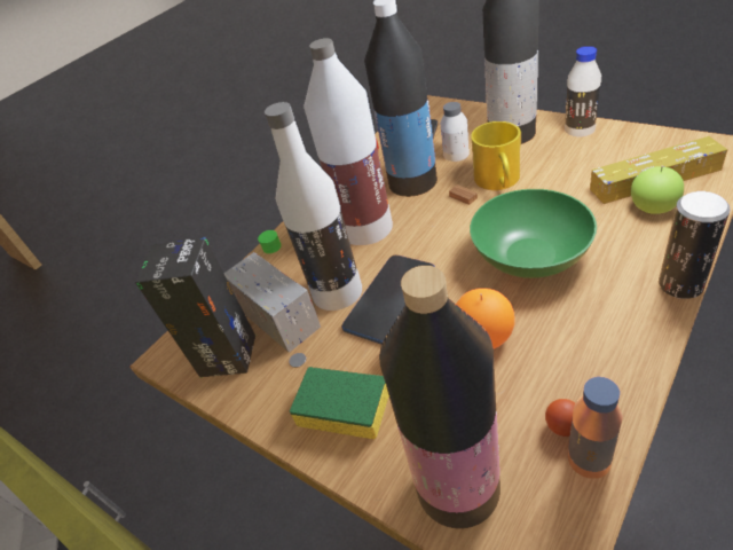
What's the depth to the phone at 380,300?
78.9 cm

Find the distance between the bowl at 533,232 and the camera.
83.2 cm

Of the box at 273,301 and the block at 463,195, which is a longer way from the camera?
the block

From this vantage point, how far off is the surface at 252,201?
252.3 cm

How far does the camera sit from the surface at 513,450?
60.2 cm

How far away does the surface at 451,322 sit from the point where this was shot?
38.5 cm

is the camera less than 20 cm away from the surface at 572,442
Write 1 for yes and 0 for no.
0

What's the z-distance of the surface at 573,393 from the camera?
63.7 cm

